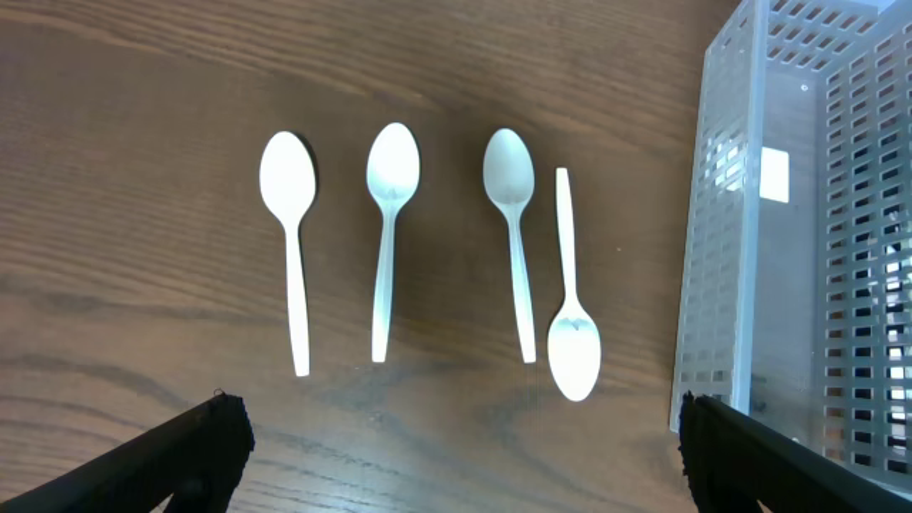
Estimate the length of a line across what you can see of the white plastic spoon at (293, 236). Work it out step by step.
Real span ≈ 17.1 cm
Edges: (282, 131), (309, 374)
Span in pixels = √((309 − 282)² + (374 − 131)²) = 244 px
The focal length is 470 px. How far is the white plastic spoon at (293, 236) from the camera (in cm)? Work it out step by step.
Depth = focal length × real span ÷ span in pixels = 470 × 17.1 ÷ 244 = 32.9 cm
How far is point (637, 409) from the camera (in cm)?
31.5
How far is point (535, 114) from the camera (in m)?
0.36
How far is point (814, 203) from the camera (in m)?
0.36
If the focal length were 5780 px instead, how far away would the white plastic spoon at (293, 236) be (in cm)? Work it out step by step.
Depth = focal length × real span ÷ span in pixels = 5780 × 17.1 ÷ 244 = 405.1 cm
